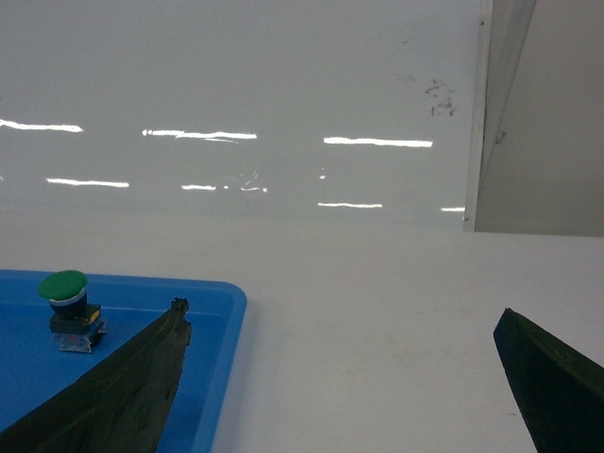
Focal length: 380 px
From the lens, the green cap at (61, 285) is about 0.338m away.
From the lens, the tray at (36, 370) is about 0.348m away.
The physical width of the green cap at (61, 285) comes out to 0.039m.
